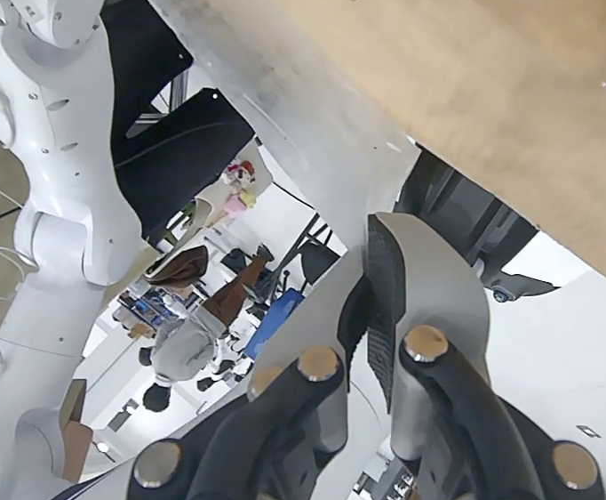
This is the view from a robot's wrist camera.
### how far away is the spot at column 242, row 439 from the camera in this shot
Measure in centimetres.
The spot at column 242, row 439 sits about 7 centimetres away.

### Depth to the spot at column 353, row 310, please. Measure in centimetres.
Roughly 10 centimetres from the viewpoint.

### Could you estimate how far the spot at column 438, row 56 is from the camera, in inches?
The depth is 5 inches.

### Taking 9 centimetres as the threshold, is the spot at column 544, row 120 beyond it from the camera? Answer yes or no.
Yes

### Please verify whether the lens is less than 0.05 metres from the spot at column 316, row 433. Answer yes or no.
No

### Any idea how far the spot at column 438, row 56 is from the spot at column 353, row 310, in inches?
Estimated: 4 inches.

